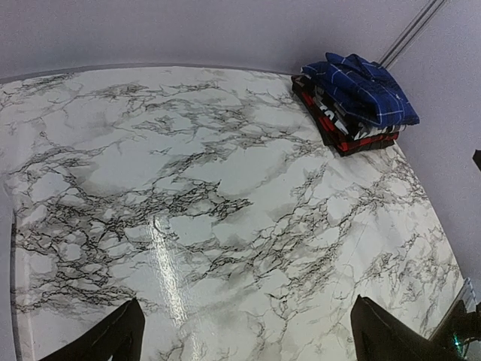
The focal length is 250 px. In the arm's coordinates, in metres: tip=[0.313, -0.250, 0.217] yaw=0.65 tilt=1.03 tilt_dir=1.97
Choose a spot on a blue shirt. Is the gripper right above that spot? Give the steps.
Blue shirt: at (363, 88)
Spot straight below the gripper: (180, 320)
Gap right in the picture ≈ 0.257 m
Gap up in the picture ≈ 0.358 m
Picture right, in the arm's axes = (cos(yaw), sin(yaw)) = (cos(0.65), sin(0.65)) = (0.796, 0.605)
Picture up, in the arm's axes = (-sin(yaw), cos(yaw)) = (-0.605, 0.796)
Move = gap right × picture right + gap up × picture up = 0.257 × (0.796, 0.605) + 0.358 × (-0.605, 0.796) = (-0.012, 0.440) m
Goal = tip + move = (0.313, -0.250) + (-0.012, 0.440) = (0.301, 0.190) m
Distance to move = √((-0.012)² + 0.440²) = 0.440 m
Lined up (within 0.02 m)? 0.440 ≥ 0.02, so no
